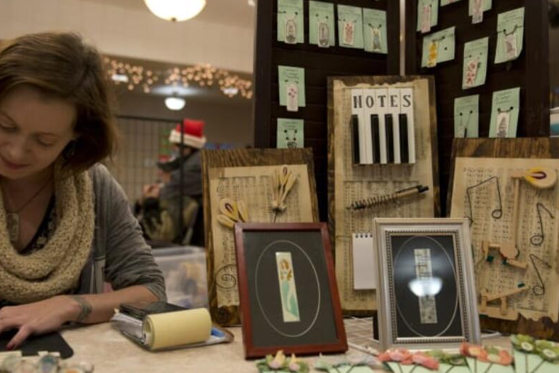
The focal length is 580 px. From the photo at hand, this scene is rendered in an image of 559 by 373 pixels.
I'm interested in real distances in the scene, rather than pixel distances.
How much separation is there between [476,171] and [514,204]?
0.11m

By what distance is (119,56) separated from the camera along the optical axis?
6676 mm

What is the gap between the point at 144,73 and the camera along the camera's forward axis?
743 centimetres

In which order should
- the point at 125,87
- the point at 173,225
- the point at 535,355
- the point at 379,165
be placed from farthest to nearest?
the point at 125,87, the point at 173,225, the point at 379,165, the point at 535,355

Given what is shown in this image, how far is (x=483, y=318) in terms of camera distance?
1.16 m

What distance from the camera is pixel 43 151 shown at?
1193 millimetres

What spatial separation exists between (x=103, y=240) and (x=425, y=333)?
807mm

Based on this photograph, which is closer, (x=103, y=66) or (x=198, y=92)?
(x=103, y=66)

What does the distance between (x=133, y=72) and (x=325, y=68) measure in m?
6.26

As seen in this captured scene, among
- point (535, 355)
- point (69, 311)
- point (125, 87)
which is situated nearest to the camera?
point (535, 355)

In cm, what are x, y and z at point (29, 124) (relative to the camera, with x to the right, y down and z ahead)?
(-49, -12, 114)

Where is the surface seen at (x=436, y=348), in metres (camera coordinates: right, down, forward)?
(0.27, 0.28, 1.01)

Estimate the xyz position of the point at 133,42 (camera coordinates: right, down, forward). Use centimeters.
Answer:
(-167, -166, 669)

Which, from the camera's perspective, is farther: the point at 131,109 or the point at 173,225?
the point at 131,109

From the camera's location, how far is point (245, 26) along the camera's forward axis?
24.4 feet

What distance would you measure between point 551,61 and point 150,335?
859cm

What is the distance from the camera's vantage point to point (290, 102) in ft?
4.65

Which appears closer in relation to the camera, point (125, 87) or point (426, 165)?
point (426, 165)

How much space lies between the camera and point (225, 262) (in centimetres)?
123

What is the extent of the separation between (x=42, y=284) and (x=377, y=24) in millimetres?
1013

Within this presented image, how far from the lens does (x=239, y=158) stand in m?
1.30

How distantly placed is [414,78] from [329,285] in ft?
1.90

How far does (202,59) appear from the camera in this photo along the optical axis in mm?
7182
